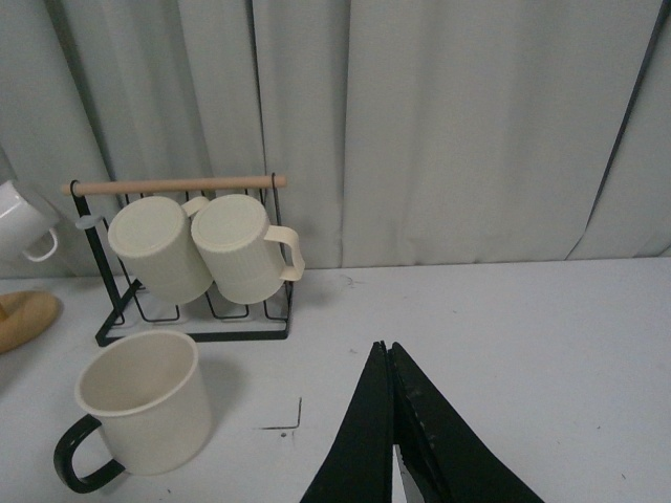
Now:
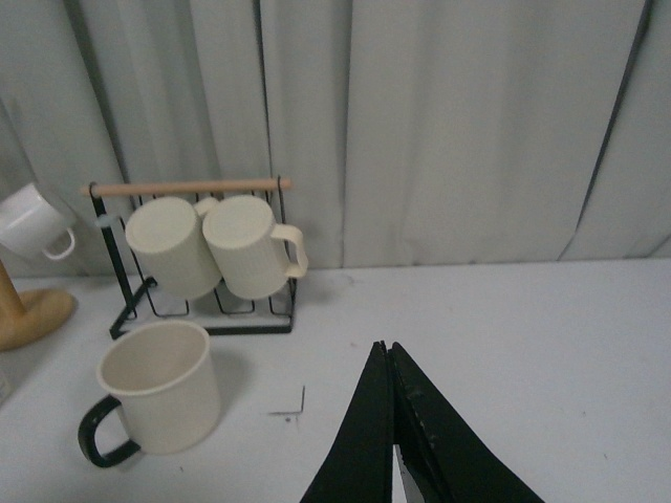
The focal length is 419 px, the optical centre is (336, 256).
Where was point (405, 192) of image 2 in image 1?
[407, 189]
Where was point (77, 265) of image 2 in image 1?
[62, 266]
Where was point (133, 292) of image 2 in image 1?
[121, 295]
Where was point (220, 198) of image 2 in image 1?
[211, 197]
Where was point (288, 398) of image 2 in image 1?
[284, 411]
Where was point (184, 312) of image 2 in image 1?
[174, 317]
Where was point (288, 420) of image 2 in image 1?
[284, 436]
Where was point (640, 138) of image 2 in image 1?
[656, 132]
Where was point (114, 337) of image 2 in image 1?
[100, 345]
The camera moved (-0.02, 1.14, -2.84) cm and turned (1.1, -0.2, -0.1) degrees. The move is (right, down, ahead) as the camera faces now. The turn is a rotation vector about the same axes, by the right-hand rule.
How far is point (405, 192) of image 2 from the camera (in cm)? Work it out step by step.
Match in image 1: (407, 189)
Lens distortion: small
Corrected for the turn = (407, 189) rotated by (-1.1, 0.2, 0.1) degrees = (408, 197)
Shift in y = 197 - 192 = 5 px, too small to triangulate
Estimated depth ~ 56.4 cm
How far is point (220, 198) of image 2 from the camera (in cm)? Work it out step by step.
Match in image 1: (211, 197)
Lens distortion: small
Corrected for the turn = (211, 197) rotated by (-1.1, 0.2, 0.1) degrees = (213, 205)
Shift in x = 213 - 220 = -7 px, too small to triangulate
Estimated depth ~ 50.5 cm
